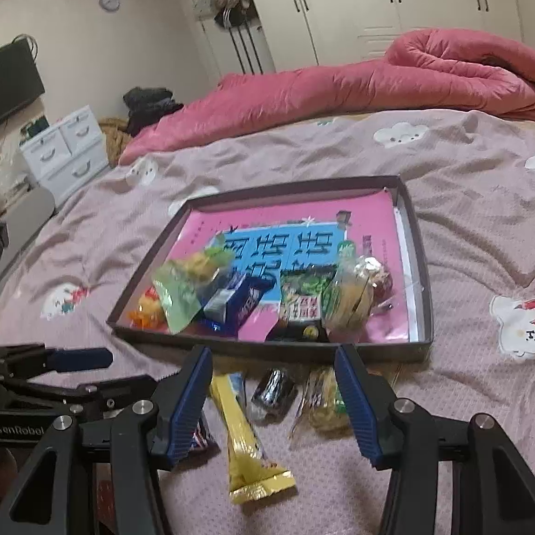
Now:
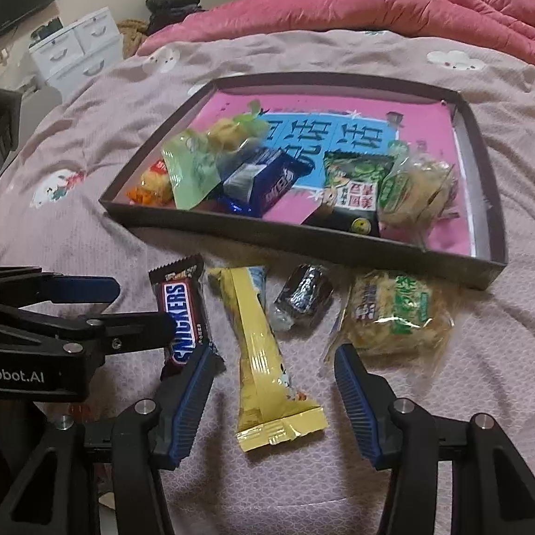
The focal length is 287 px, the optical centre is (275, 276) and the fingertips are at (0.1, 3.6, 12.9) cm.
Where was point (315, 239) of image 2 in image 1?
[277, 348]
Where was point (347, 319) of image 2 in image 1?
[305, 406]
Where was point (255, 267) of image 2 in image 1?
[234, 374]
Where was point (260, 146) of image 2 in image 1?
[230, 270]
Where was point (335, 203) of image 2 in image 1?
[289, 317]
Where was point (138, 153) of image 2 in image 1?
[133, 278]
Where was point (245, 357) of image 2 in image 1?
[229, 441]
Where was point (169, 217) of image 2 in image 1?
[166, 338]
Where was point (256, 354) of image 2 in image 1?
[237, 438]
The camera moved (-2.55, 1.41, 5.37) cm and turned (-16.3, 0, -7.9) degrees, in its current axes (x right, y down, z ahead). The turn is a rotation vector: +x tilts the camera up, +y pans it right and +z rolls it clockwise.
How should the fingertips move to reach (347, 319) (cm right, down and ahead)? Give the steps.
Same point in image 1: (305, 406)
Lens distortion: small
Corrected for the turn = (305, 406) rotated by (16.3, 0, 7.9) degrees = (291, 319)
Disparity in x = 291 - 347 = -56 px
Pixels from centre = 291 - 275 = 16 px
Depth = (focal length · move right - pixels from centre · move ahead) / disparity = (287 · (-2.55) - 16 · 5.37) / (-56) = (-731.85 - 85.92) / (-56) = -817.77 / (-56) = 14.6 cm
Right of the camera = (x - centre x) · depth / focal length = (347 - 275) · 14.6 / 287 = 3.7 cm
Down from the camera = (y - centre y) · depth / focal length = (319 - 276) · 14.6 / 287 = 2.2 cm
Offset = (right, down, depth) - fingertips = (3.7, 2.2, 14.6) - (0.1, 3.6, 12.9) = (3.6, -1.4, 1.7) cm
If I closed now, would that point be between the fingertips? no
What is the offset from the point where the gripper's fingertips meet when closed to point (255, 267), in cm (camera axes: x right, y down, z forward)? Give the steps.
Same point in image 1: (234, 374)
Lens distortion: too large to triangulate
Depth ≈ 16.9 cm
Right of the camera = (x - centre x) · depth / focal length = (255 - 275) · 16.9 / 287 = -1.2 cm
Down from the camera = (y - centre y) · depth / focal length = (267 - 276) · 16.9 / 287 = -0.5 cm
Offset = (right, down, depth) - fingertips = (-1.2, -0.5, 16.9) - (0.1, 3.6, 12.9) = (-1.3, -4.1, 4.0) cm
If I closed now, would that point be between the fingertips? no
